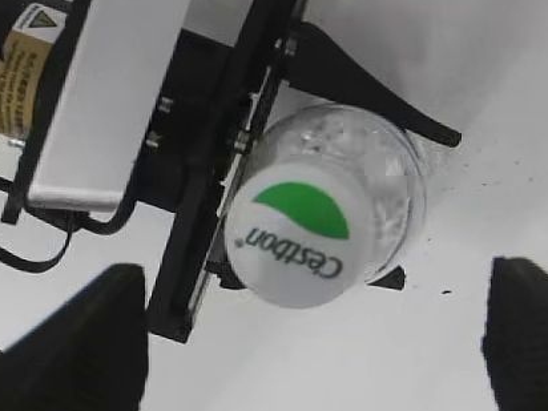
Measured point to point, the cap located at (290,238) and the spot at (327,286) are 1.3 cm apart.
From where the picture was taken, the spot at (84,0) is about 16.0 cm away.
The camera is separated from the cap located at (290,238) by 13.7 cm.
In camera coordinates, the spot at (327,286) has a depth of 13.6 cm.
